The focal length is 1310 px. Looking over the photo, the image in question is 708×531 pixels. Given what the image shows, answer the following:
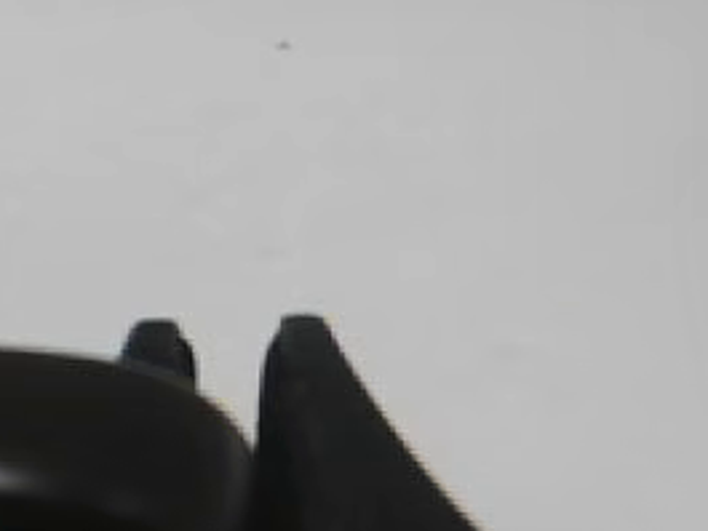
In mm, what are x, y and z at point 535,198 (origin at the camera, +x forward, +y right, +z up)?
(211, 29, 11)

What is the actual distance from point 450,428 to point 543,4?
11.4 cm

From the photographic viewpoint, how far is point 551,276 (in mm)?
197

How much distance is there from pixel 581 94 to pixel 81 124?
0.088m

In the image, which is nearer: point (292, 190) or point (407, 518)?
point (407, 518)

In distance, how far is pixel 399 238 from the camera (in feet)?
0.663

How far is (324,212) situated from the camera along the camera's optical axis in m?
0.206

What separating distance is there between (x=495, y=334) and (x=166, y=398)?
0.108 m

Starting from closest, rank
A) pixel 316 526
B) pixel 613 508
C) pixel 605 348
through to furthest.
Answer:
pixel 316 526
pixel 613 508
pixel 605 348

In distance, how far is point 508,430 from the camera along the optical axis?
173 mm

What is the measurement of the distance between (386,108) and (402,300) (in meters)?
0.050

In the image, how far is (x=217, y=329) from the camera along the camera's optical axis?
0.608ft

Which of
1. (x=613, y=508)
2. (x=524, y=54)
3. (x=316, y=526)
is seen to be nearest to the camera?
(x=316, y=526)

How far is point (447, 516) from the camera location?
0.088 meters

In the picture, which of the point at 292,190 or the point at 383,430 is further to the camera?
the point at 292,190

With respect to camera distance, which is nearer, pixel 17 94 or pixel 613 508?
pixel 613 508

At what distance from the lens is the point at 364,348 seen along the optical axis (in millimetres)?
183

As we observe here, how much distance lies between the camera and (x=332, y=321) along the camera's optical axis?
187 millimetres

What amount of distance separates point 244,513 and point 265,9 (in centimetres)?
18.5

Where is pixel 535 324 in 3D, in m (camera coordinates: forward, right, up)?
(0.189, 0.025, -0.008)

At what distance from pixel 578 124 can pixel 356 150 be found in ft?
0.127

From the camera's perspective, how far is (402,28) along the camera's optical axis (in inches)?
9.82

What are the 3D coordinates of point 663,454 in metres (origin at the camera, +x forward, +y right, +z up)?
(0.172, 0.039, -0.024)
